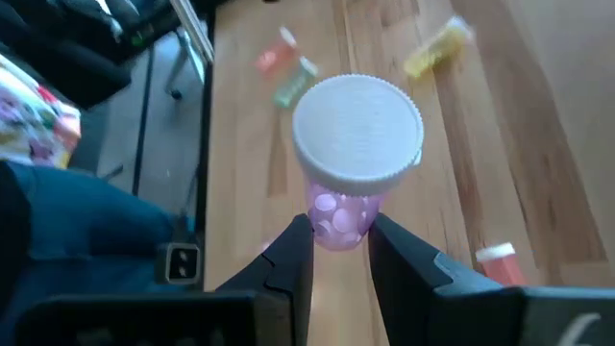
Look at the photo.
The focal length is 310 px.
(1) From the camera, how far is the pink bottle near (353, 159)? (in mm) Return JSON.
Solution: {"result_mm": 64}
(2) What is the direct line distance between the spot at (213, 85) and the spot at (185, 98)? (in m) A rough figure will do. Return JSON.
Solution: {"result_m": 1.56}
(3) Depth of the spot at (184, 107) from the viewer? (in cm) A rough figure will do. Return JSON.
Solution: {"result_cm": 187}
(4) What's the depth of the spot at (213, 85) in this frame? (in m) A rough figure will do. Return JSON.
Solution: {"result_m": 0.49}
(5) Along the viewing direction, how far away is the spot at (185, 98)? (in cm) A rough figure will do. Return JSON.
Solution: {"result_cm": 188}
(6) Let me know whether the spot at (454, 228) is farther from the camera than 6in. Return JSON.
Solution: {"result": true}
